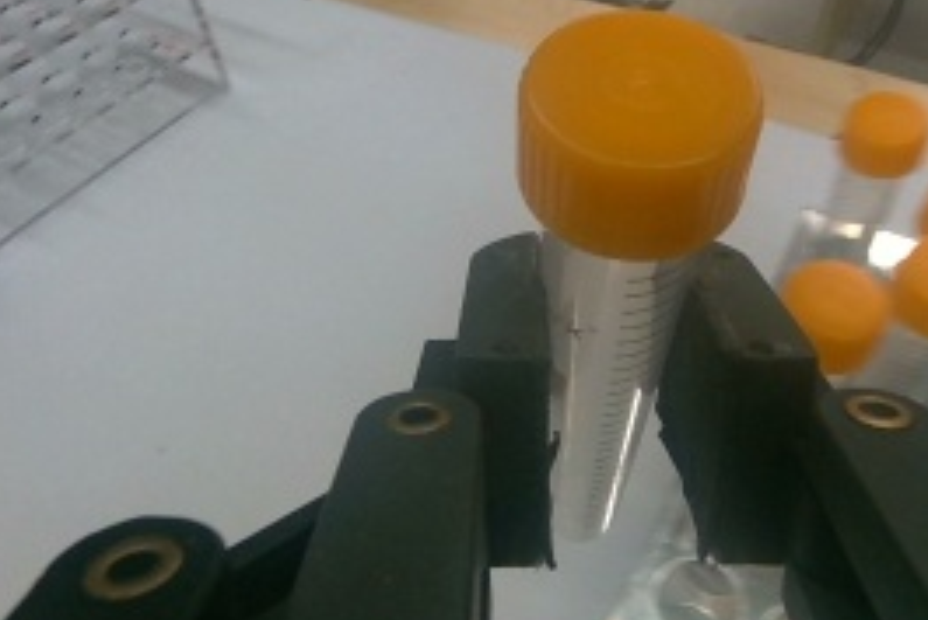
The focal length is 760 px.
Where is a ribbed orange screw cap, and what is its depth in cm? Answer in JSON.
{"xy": [887, 124], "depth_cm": 18.2}
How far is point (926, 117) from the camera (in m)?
0.18
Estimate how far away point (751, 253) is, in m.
0.33
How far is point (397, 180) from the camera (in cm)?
36.5
